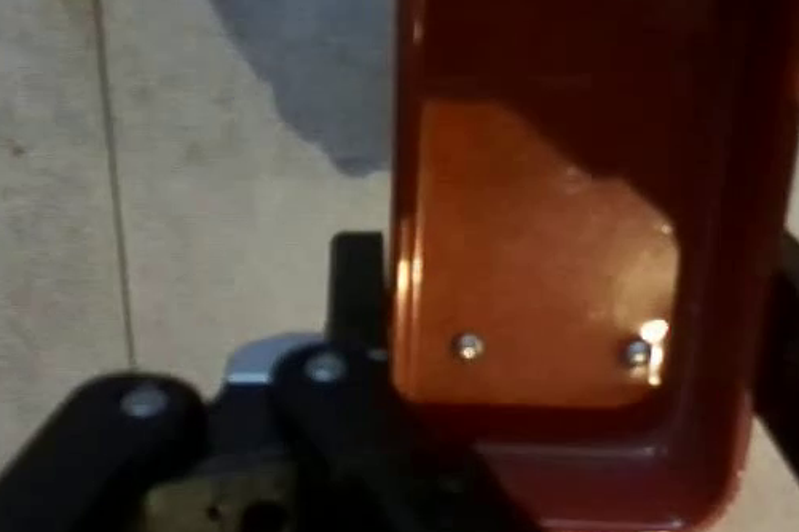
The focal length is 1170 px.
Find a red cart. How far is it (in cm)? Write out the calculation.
Location: (614, 101)
Edge pixels: (394, 142), (794, 173)
Size in the image = sqrt((794 - 394)**2 + (173 - 142)**2) = 401 px
True size ~ 4.8 cm
Distance from the camera = focal length * true size / size in the image = 1170 * 4.8 / 401 = 14.0 cm
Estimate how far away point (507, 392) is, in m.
0.163
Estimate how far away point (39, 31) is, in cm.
21.1
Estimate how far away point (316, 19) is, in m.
0.209
